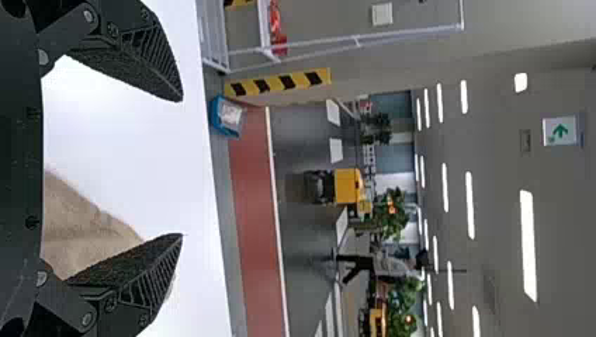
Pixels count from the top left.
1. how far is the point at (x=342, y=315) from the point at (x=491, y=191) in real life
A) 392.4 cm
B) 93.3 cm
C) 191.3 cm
A
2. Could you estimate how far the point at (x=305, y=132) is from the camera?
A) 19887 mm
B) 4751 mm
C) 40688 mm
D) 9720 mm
B
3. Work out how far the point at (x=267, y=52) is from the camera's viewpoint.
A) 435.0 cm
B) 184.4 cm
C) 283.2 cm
B
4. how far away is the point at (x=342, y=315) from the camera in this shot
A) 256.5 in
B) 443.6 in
A
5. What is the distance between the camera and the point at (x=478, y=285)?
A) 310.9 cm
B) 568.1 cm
B
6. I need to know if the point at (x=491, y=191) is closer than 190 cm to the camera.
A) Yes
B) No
B
